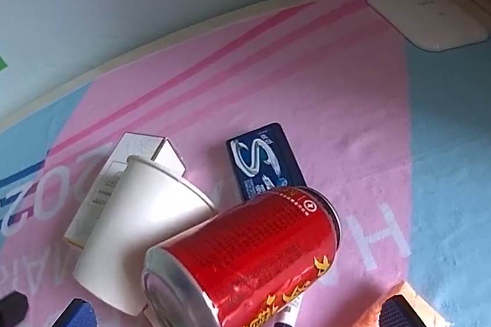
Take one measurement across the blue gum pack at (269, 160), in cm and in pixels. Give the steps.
Physical span ≈ 4.9 cm
Opposite edges: (233, 173), (293, 153)
Apparent span = √((293 - 233)² + (173 - 153)²) = 63 px
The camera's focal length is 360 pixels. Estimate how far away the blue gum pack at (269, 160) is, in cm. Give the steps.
Depth = focal length · physical span / apparent span = 360 · 4.9 / 63 = 28.0 cm
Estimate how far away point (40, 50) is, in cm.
42.7
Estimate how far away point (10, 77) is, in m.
0.443
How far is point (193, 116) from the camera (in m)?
0.353
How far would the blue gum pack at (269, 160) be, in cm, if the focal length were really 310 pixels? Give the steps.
Depth = focal length · physical span / apparent span = 310 · 4.9 / 63 = 24.1 cm
